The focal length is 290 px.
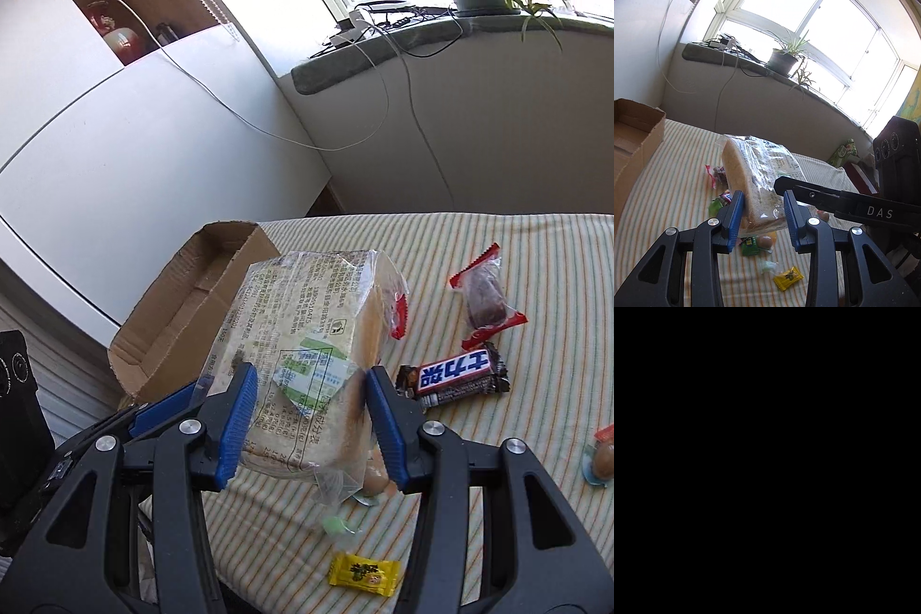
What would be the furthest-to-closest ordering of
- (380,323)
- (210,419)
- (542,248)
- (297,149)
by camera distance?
(297,149) > (542,248) > (380,323) > (210,419)

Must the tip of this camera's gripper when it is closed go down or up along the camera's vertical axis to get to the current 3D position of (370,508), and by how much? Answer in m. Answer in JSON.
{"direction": "down", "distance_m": 0.104}

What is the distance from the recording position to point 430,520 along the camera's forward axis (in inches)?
1.70

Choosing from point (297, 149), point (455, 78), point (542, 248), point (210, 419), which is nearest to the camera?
point (210, 419)

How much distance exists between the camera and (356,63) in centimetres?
42.9

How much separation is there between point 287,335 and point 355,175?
68.9cm

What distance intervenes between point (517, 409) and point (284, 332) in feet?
0.542

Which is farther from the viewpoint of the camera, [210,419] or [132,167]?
[132,167]

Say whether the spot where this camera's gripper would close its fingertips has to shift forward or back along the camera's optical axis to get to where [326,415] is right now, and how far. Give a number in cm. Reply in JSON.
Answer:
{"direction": "back", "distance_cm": 3.3}

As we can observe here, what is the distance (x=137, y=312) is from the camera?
397mm

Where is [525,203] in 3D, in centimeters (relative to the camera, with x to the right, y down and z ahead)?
(48.5, -22.5, 48.0)

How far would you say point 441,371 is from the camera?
0.180 meters

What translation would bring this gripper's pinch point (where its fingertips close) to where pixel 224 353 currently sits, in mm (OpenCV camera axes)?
(-40, -10, 4)

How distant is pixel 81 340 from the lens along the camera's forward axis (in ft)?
1.408

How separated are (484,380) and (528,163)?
53.5cm

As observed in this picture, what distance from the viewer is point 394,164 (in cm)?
60.7

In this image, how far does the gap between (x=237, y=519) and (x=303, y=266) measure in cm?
21.4

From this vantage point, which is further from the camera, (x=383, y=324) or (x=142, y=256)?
(x=142, y=256)

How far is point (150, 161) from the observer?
0.385m

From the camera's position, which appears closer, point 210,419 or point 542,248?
point 210,419

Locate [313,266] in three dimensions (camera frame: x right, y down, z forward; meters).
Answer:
(0.003, -0.019, 0.137)

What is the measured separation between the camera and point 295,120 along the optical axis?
0.618 meters

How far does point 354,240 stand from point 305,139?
47.8 centimetres

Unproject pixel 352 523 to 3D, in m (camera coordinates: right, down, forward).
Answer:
(0.031, 0.149, 0.158)

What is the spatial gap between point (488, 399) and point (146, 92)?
0.611 metres

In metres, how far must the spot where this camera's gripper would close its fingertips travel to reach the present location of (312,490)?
0.119

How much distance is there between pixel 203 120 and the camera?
43.9cm
